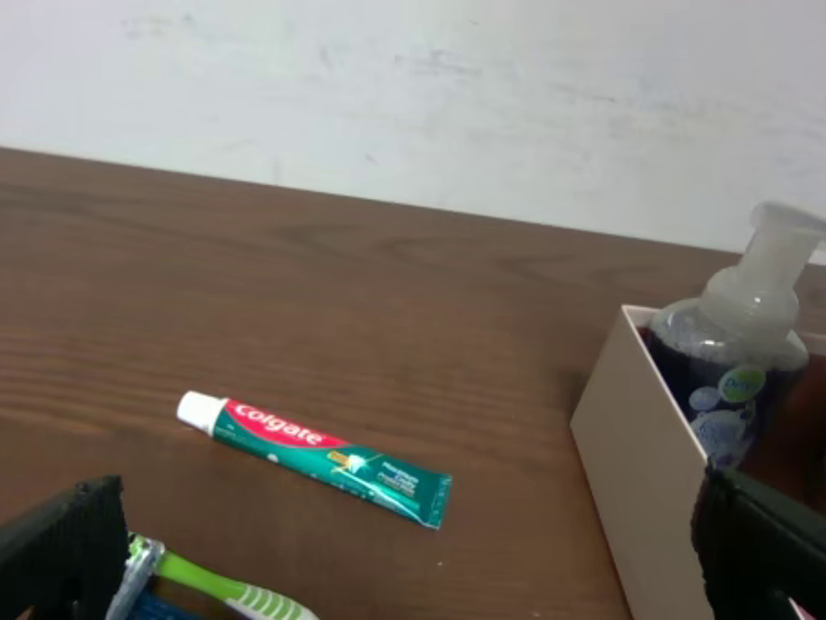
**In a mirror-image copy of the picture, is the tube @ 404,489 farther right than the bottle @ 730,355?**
Yes.

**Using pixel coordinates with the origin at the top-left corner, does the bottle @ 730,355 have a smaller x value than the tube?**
No.

